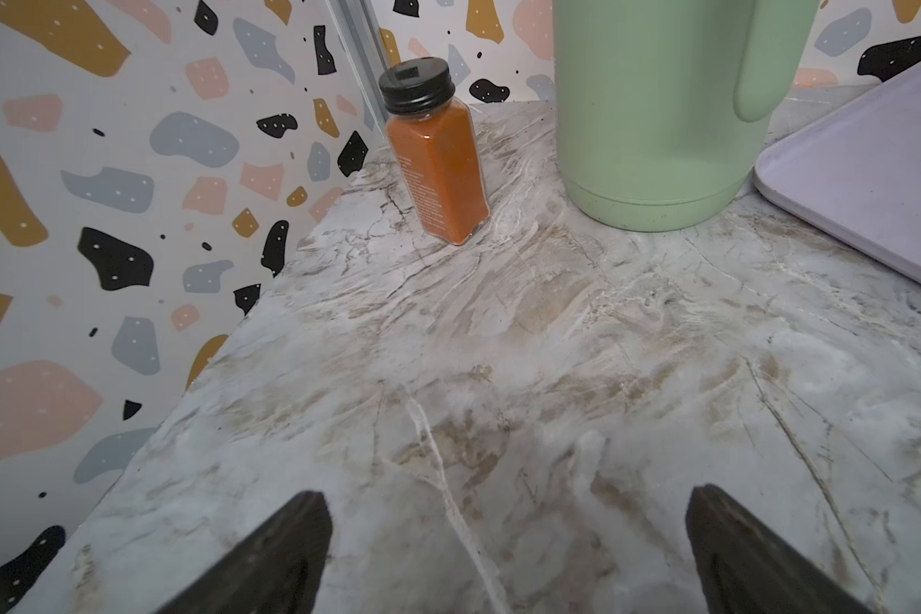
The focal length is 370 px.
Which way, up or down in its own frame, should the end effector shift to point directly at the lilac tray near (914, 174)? up
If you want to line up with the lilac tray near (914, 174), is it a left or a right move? right
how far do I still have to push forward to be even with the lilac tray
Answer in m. 0.19
